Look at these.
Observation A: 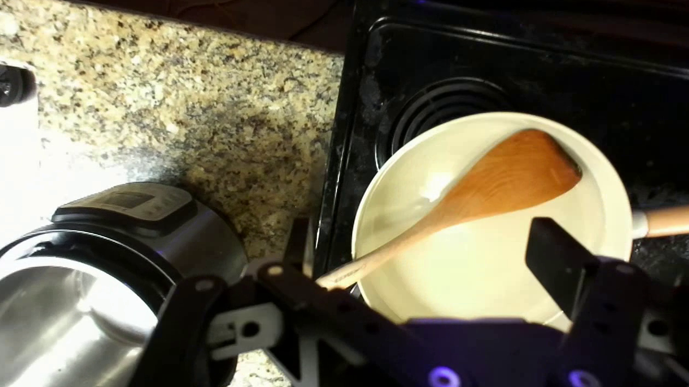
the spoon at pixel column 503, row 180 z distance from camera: 43cm
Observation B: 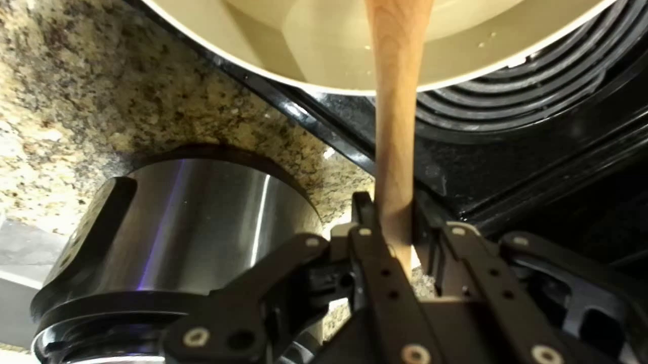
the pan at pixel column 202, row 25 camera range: 19cm
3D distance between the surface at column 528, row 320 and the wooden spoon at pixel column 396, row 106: 9cm
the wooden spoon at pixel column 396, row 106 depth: 15cm
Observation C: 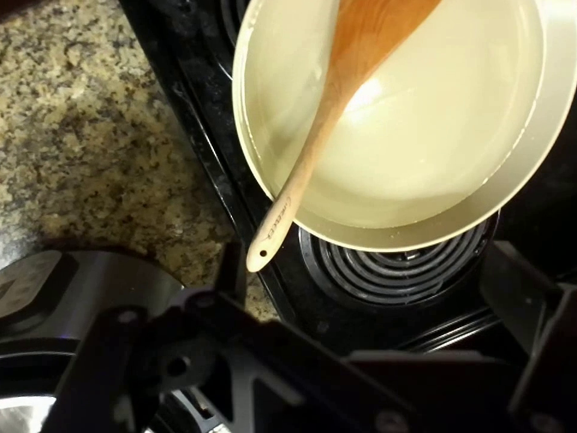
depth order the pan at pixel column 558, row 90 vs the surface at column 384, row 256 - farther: the surface at column 384, row 256
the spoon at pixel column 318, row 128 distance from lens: 34cm
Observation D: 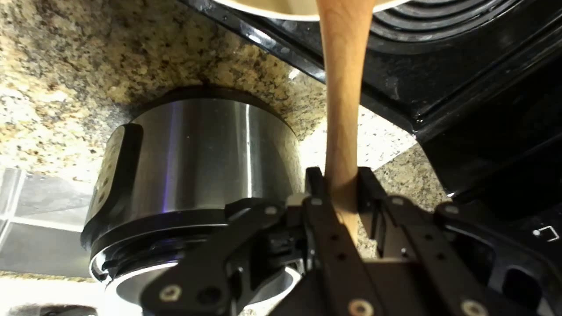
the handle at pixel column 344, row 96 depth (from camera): 15cm
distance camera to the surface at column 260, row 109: 37cm
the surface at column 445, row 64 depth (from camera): 33cm
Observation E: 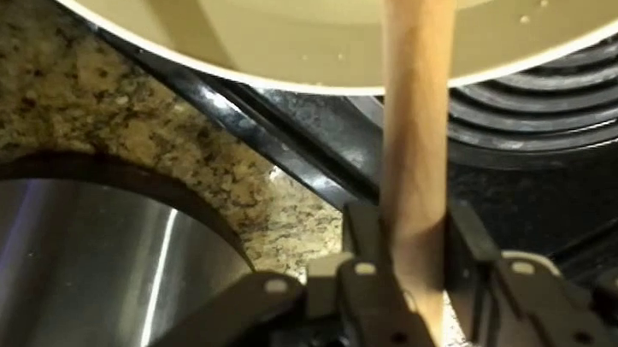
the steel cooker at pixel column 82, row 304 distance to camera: 30cm
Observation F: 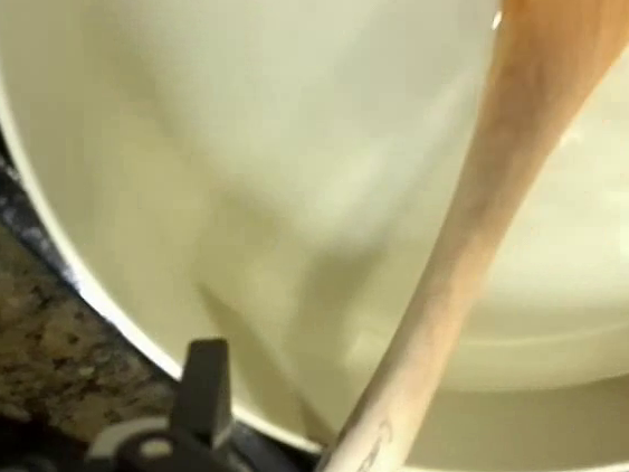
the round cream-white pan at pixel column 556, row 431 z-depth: 28cm
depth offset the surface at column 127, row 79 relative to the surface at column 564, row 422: -6cm
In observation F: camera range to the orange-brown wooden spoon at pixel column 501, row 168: 21cm
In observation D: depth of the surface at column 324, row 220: 11cm
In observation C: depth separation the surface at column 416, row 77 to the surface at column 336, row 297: 9cm
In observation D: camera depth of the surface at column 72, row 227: 93cm
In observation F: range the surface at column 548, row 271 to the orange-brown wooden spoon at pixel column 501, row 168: 8cm
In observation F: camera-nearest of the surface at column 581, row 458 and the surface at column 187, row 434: the surface at column 187, row 434
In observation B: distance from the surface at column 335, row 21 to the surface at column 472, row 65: 8cm
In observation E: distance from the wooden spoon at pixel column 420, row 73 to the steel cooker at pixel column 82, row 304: 22cm
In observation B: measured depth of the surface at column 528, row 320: 8cm
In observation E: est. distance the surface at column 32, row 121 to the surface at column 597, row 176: 32cm
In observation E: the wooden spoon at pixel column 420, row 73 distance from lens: 15cm
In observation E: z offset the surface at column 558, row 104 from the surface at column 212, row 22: 7cm
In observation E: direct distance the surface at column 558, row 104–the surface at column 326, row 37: 12cm
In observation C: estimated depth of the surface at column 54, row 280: 37cm
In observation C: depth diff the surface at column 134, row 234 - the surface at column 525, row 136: 7cm
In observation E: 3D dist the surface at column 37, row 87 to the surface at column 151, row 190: 9cm
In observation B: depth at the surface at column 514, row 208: 36cm
